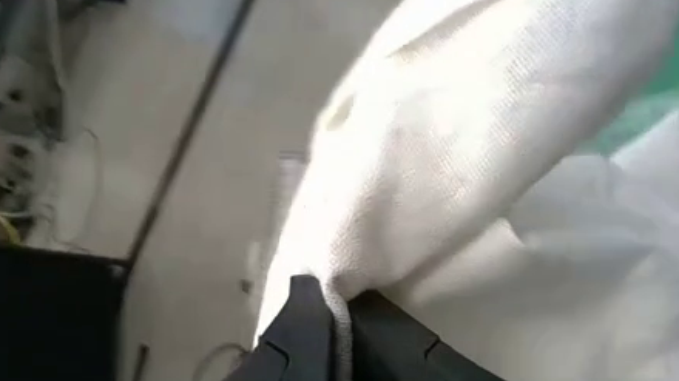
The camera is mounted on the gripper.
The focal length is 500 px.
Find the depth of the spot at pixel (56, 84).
2.415 m
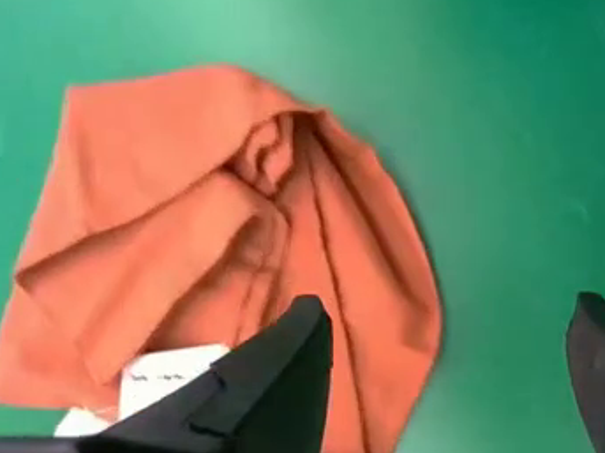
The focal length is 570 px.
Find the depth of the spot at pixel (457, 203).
0.245 m
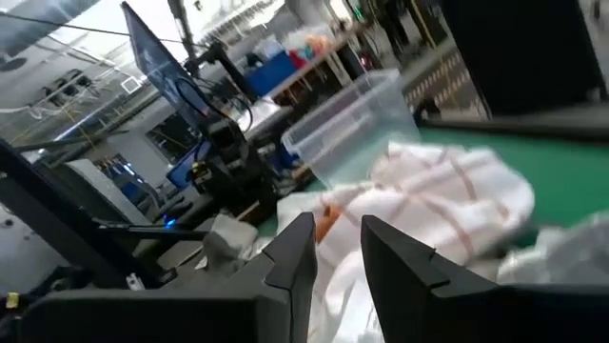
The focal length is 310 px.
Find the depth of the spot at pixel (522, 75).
1.791 m
